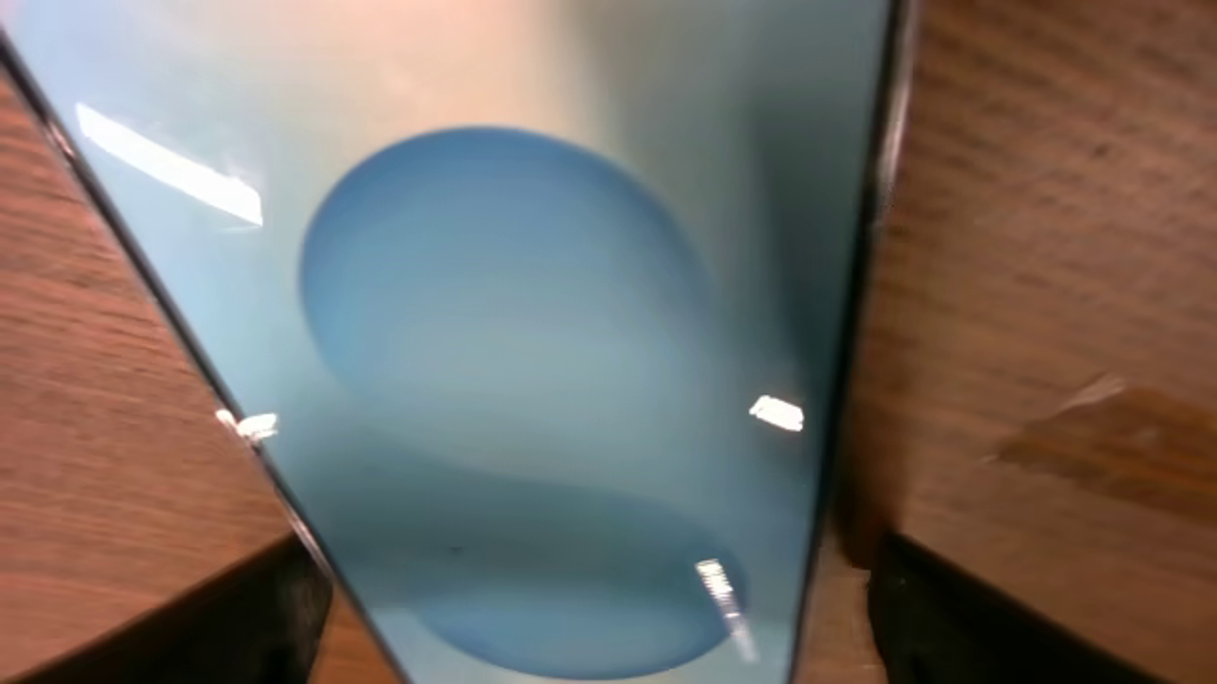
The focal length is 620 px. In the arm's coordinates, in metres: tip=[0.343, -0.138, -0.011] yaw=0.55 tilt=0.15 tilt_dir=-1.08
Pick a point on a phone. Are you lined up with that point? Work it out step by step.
Phone: pixel (491, 217)
Spot straight below the gripper: (603, 561)
Gap right in the picture ≈ -0.012 m
Gap up in the picture ≈ 0.058 m
Picture right, in the arm's axes = (cos(yaw), sin(yaw)) = (cos(0.55), sin(0.55)) = (0.853, 0.523)
Picture up, in the arm's axes = (-sin(yaw), cos(yaw)) = (-0.523, 0.853)
Move = gap right × picture right + gap up × picture up = -0.012 × (0.853, 0.523) + 0.058 × (-0.523, 0.853) = (-0.041, 0.043) m
New position = tip + move = (0.343, -0.138) + (-0.041, 0.043) = (0.302, -0.095) m
Distance to move = √((-0.041)² + 0.043²) = 0.059 m
Lined up (within 0.02 m)? 0.059 ≥ 0.02, so no
